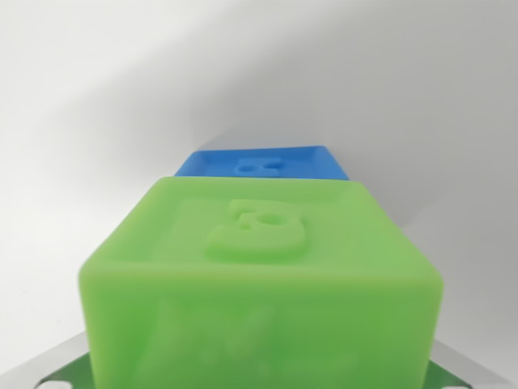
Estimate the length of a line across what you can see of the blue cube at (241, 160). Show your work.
Actual size ≈ 5.6 cm
Edges: (187, 159), (338, 163)
Apparent size = sqrt((338 - 187)^2 + (163 - 159)^2) = 151 px
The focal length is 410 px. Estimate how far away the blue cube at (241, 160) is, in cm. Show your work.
Distance from the camera = focal length * actual size / apparent size = 410 * 5.6 / 151 = 15.2 cm
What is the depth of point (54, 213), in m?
0.173
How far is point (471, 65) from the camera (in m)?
0.155
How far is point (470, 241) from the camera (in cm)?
17.5
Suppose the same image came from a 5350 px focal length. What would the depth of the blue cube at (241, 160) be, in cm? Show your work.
Distance from the camera = focal length * actual size / apparent size = 5350 * 5.6 / 151 = 198.4 cm
